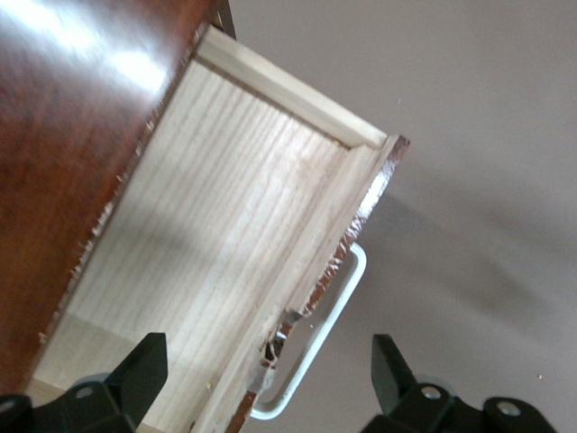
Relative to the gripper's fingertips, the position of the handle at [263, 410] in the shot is lower.
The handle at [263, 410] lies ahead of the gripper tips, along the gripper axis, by 11.4 centimeters.
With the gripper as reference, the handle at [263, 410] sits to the left.
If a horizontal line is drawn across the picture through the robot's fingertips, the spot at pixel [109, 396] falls below it.
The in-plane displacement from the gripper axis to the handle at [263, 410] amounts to 1.3 centimeters left and 10.6 centimeters down.
